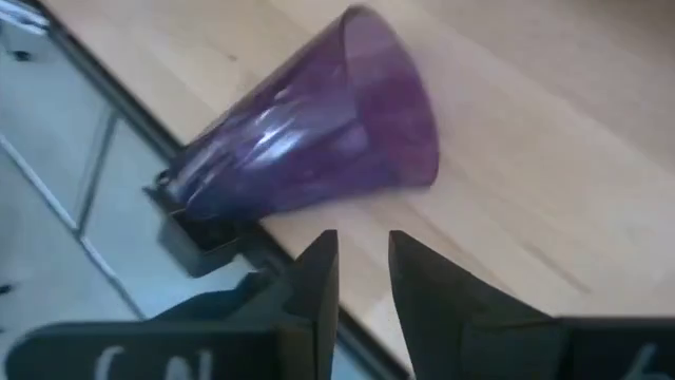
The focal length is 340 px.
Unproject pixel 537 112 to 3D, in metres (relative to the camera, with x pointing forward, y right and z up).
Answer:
(0.170, 0.100, 0.039)

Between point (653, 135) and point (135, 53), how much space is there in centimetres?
35.6

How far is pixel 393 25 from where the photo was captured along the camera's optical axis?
19.4 cm

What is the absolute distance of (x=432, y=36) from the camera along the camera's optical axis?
0.186m

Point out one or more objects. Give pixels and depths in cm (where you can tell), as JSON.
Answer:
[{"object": "black bracket", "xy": [206, 248], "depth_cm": 23.4}, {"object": "cup", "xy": [315, 137]}]

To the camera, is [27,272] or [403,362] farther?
[27,272]

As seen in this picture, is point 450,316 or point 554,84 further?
point 554,84

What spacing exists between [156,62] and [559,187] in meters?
0.301

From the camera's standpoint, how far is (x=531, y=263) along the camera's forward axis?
0.599ft

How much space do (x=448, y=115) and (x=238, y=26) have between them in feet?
0.516

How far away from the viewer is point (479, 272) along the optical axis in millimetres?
195

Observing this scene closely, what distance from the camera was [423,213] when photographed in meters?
0.204

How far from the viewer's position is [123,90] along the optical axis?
0.306 meters

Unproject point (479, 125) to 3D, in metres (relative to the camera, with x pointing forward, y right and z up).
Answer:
(0.183, 0.076, 0.035)

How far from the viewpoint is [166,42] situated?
27.2 cm

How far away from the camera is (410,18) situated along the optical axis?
0.189m

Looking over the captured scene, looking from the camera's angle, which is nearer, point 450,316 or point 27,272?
point 450,316

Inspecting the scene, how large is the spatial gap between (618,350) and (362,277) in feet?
0.647
